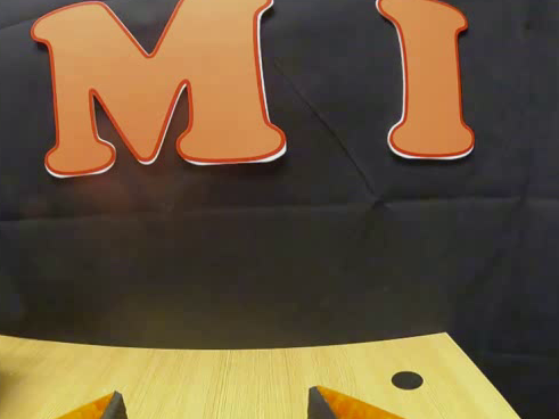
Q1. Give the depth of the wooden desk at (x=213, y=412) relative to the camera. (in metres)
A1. 0.444 metres from the camera.

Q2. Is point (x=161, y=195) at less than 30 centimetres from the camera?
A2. no

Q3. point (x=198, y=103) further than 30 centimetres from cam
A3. yes

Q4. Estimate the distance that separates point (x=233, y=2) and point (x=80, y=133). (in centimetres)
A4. The distance is about 32.2 centimetres.

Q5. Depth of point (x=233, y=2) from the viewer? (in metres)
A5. Around 0.451 metres.

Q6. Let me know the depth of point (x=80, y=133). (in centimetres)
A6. Close to 47.9 centimetres.

